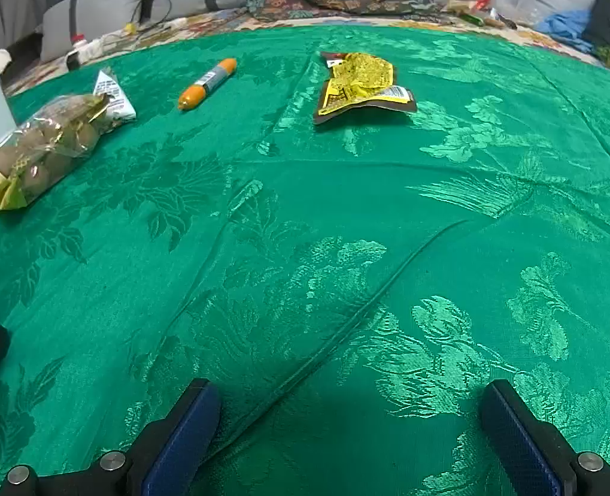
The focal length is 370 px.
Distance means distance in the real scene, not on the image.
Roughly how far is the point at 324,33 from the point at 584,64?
377mm

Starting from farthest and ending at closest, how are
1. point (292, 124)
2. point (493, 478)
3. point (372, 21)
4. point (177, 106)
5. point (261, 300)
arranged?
point (372, 21) → point (177, 106) → point (292, 124) → point (261, 300) → point (493, 478)

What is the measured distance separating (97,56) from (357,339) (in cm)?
119.3

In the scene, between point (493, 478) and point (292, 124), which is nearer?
point (493, 478)

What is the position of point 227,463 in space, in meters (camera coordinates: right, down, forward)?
(-0.027, 0.068, 0.102)

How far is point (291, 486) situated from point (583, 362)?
117mm

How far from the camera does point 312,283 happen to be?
14.8 centimetres

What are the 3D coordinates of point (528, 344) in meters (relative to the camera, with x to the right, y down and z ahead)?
(0.084, 0.035, 0.118)

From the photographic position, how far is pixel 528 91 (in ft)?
0.912

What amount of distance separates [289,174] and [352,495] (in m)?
0.160

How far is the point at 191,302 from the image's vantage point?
0.148 metres

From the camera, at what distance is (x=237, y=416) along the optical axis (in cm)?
11.3

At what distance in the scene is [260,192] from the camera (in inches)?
7.58

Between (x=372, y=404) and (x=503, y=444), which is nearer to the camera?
(x=503, y=444)

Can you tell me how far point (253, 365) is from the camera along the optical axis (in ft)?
0.412

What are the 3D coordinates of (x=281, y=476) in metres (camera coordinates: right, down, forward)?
(-0.009, 0.069, 0.098)

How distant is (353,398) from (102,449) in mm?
95

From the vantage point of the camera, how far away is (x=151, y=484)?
0.208ft

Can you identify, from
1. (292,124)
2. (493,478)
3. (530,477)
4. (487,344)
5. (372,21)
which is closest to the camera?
(530,477)

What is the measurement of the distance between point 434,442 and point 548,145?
8.60 inches

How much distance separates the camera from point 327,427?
10.8 cm

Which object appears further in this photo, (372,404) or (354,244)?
(354,244)

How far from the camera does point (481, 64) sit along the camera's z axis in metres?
0.326
